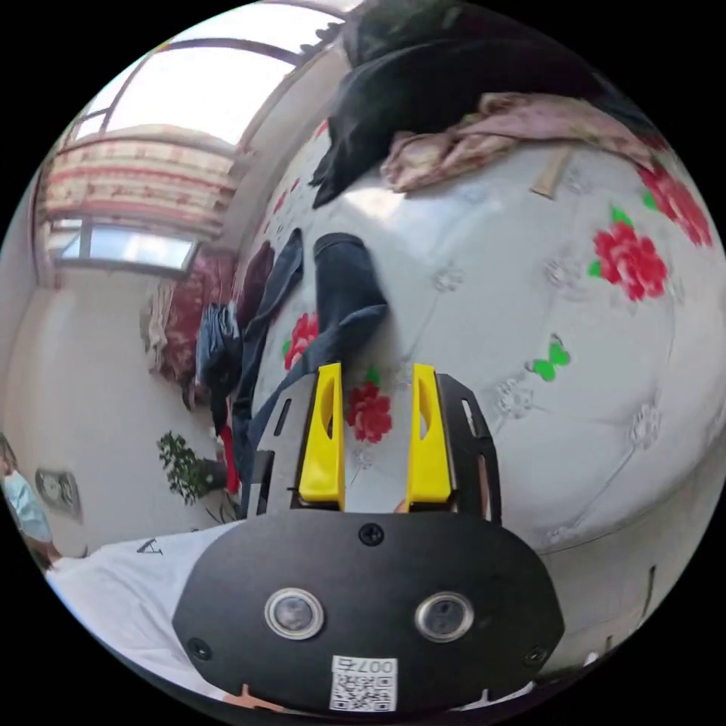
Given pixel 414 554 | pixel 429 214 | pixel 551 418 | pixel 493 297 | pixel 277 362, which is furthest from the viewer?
pixel 277 362

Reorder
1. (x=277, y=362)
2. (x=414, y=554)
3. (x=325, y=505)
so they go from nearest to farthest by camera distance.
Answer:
1. (x=414, y=554)
2. (x=325, y=505)
3. (x=277, y=362)

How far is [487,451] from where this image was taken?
71 mm

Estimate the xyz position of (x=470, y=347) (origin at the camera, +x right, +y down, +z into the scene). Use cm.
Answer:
(9.6, -2.3, 18.1)

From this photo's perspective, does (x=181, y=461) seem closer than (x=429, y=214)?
No

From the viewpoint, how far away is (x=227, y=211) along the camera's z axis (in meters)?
1.120

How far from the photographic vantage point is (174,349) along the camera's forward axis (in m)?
1.062

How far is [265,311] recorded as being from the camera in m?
0.576

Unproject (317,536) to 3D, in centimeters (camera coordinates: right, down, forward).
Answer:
(-1.2, 4.1, 4.4)

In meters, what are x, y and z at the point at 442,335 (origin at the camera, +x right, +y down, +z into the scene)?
(0.077, -0.037, 0.202)

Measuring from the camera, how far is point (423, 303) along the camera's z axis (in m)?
0.221

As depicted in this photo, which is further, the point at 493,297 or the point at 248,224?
the point at 248,224

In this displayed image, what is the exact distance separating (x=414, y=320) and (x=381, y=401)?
0.330 feet

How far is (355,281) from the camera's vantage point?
25.6cm

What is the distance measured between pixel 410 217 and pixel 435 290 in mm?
126

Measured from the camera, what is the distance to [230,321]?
811 mm

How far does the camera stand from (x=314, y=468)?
67 mm

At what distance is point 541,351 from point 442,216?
0.189 metres

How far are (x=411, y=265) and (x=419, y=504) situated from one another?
248mm

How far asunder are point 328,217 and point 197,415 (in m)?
1.659

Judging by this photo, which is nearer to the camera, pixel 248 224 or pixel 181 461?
pixel 181 461

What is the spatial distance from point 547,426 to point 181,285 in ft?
6.425

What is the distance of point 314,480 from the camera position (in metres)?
0.064
